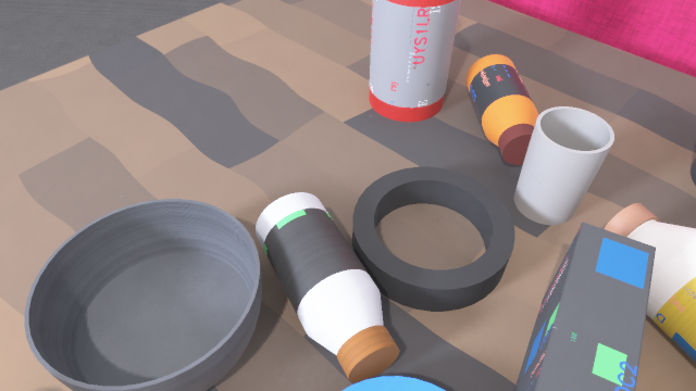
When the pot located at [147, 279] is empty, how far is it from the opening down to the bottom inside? Around 41 mm
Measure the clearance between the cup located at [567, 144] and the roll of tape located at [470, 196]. Around 23 mm
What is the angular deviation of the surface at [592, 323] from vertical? Around 90°
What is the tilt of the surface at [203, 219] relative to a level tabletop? Around 85°
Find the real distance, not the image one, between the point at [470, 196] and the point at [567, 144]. Around 79 mm
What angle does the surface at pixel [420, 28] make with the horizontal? Around 90°
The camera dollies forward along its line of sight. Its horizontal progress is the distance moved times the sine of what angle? Around 44°
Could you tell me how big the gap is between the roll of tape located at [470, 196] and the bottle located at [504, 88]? Around 43 mm
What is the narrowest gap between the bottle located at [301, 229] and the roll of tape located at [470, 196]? Around 6 mm
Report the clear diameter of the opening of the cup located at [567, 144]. Around 42 mm
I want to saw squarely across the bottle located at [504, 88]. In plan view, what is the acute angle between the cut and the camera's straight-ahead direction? Around 87°
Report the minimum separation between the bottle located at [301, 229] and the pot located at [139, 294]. Around 9 mm
